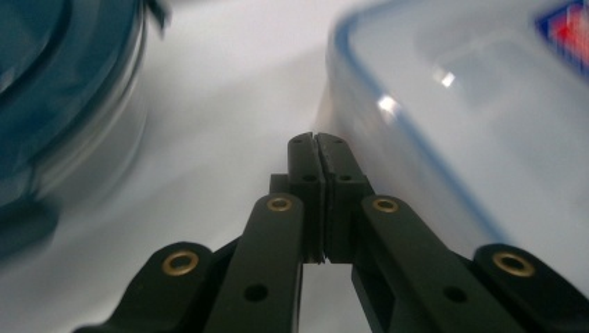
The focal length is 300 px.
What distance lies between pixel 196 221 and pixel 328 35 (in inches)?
5.54

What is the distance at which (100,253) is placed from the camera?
0.409 ft

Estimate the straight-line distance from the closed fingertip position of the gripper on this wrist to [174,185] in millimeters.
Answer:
73

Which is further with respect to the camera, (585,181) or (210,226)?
(585,181)

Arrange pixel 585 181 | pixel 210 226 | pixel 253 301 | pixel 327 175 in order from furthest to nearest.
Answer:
pixel 585 181 → pixel 210 226 → pixel 327 175 → pixel 253 301

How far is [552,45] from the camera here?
22.2cm

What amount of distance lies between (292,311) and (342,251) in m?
0.041

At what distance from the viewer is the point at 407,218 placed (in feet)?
0.241

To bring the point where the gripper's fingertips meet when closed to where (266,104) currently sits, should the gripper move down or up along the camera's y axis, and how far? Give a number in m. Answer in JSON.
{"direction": "up", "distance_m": 0.036}

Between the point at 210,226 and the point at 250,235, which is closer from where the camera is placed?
the point at 250,235

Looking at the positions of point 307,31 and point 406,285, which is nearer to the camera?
point 406,285

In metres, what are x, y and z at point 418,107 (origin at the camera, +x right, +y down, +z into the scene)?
(0.074, -0.035, 0.179)

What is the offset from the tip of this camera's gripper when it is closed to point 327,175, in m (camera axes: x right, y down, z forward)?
(0.000, 0.001, -0.019)

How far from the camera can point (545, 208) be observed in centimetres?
16.3

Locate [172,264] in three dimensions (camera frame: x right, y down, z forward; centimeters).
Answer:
(-2.5, 2.0, 6.2)

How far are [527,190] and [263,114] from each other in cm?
15.2

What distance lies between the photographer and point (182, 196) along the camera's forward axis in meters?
0.139

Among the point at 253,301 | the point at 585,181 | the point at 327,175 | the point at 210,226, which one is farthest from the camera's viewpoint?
the point at 585,181

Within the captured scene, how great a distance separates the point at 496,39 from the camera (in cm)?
21.6

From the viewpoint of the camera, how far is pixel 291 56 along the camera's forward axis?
18.3 centimetres

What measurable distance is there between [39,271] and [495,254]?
0.510ft

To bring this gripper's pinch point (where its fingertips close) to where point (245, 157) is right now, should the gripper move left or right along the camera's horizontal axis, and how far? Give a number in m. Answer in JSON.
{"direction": "left", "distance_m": 0.035}

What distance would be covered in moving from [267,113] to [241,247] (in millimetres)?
111

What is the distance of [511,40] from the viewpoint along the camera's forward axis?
218 millimetres

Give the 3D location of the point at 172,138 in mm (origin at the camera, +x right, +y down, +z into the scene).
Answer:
(-61, -14, 151)

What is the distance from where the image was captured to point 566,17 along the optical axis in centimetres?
23.8

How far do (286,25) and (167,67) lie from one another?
79mm
